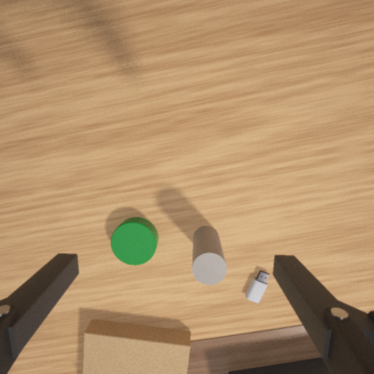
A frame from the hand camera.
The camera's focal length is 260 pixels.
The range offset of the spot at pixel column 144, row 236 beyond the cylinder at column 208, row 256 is 57 mm.
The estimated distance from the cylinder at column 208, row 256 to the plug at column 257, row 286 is 115 mm.
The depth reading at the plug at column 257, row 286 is 312 mm.
